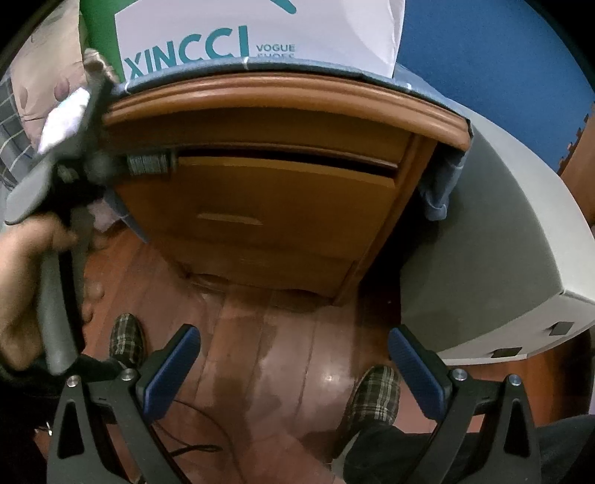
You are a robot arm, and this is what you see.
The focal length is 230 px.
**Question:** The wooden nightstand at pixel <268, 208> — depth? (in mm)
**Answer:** 305 mm.

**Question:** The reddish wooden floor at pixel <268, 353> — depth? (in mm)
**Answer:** 471 mm.

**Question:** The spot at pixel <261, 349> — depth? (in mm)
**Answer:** 475 mm.

